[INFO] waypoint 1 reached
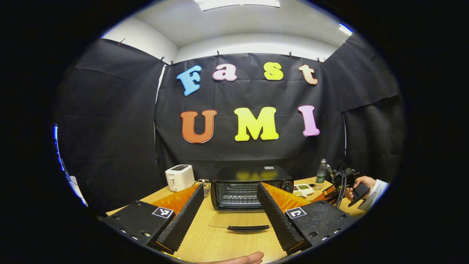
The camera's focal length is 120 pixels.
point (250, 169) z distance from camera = 0.536 m
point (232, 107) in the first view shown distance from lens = 0.863 m
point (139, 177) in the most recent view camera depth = 0.630 m
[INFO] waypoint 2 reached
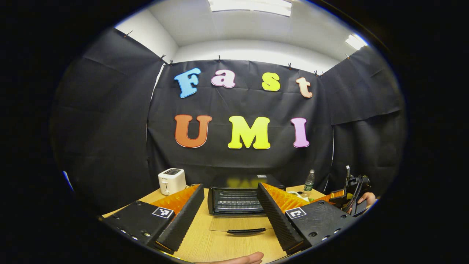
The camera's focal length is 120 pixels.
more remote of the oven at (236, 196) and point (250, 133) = point (250, 133)
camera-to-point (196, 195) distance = 0.110 m
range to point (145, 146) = 0.755 m
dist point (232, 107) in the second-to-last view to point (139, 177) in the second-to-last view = 0.968 m
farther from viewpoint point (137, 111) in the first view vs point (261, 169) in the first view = point (137, 111) in the first view
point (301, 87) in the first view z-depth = 0.800 m
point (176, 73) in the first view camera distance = 0.914 m
